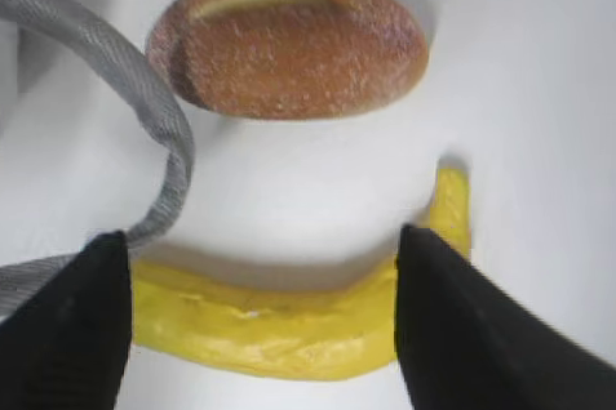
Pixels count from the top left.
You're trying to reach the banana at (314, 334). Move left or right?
Right!

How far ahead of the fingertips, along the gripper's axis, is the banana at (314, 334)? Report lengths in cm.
The banana at (314, 334): 11.3 cm.

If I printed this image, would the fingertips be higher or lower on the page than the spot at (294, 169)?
In the image, the fingertips appear lower than the spot at (294, 169).

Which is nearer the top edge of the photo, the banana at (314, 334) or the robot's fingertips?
The robot's fingertips are nearer the top of the photo than the banana at (314, 334).

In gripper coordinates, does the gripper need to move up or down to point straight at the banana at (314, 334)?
Move the gripper down.

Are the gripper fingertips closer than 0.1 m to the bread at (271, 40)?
nope

